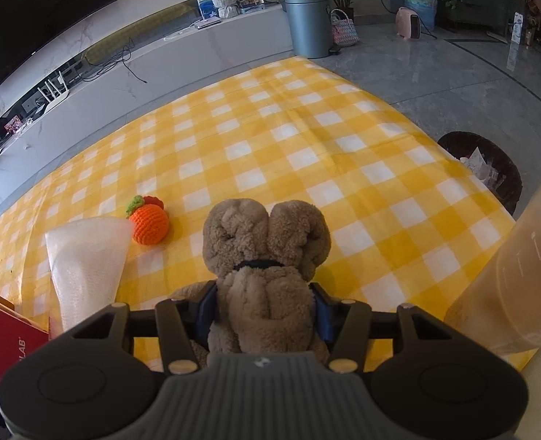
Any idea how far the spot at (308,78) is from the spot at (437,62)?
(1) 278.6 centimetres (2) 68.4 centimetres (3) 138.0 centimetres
(3)
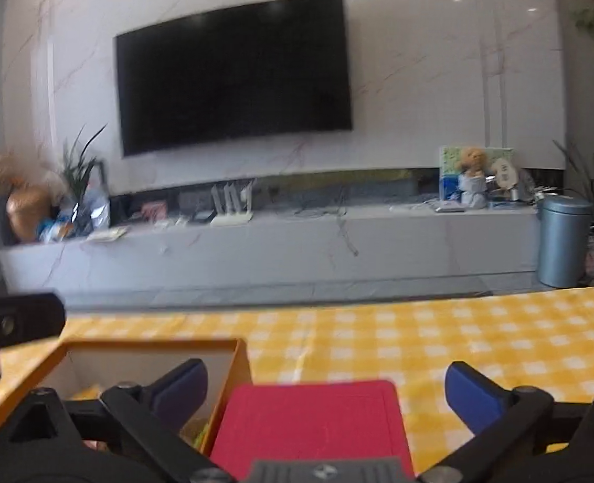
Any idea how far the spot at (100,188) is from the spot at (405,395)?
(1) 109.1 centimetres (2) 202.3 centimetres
(2)
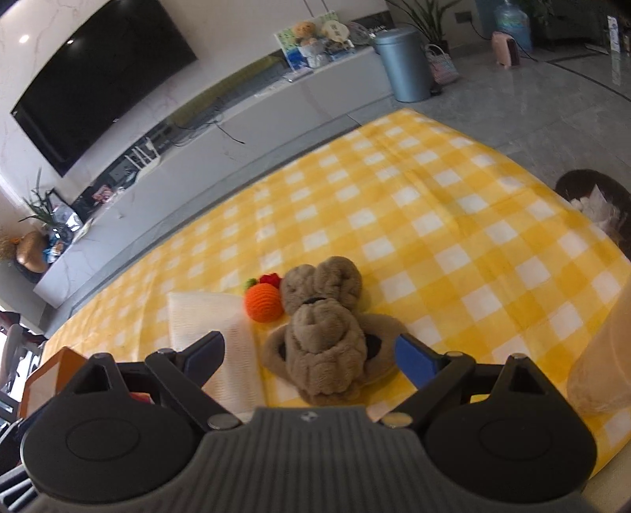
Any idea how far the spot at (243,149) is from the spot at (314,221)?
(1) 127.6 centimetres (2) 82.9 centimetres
(1)
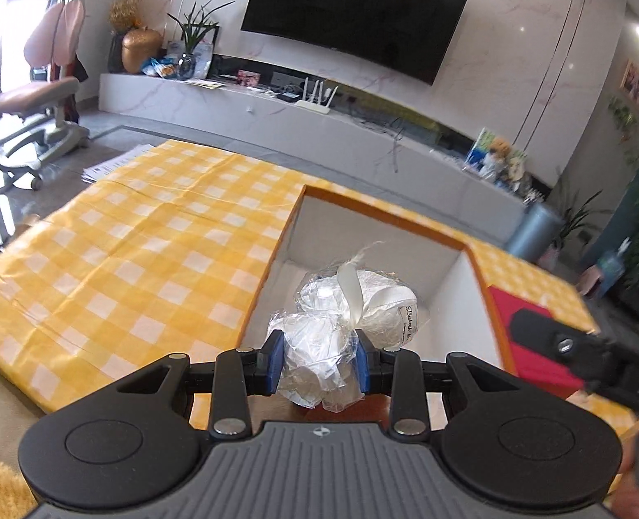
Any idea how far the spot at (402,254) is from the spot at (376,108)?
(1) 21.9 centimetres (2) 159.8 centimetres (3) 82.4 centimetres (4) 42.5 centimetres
(2)
